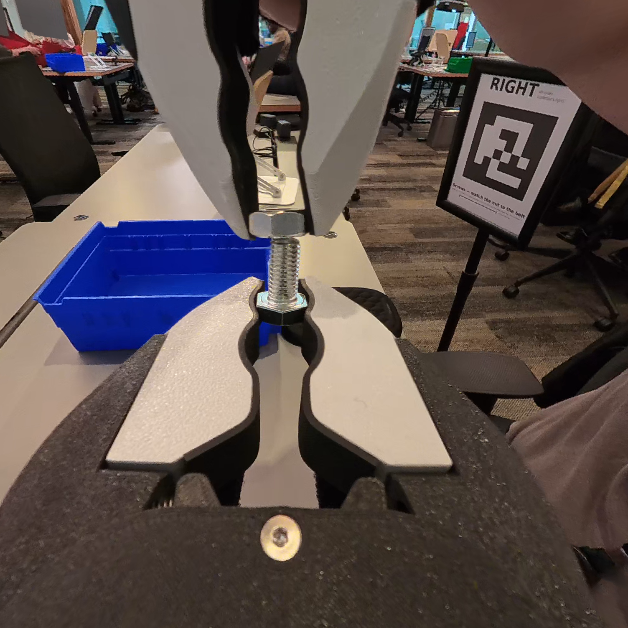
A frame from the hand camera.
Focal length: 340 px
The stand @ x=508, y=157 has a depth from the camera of 68.6 cm.
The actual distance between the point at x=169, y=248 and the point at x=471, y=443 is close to 58.5 cm.
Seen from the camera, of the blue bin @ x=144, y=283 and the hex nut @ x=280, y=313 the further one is the blue bin.
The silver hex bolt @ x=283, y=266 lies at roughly 10.2 cm from the camera.
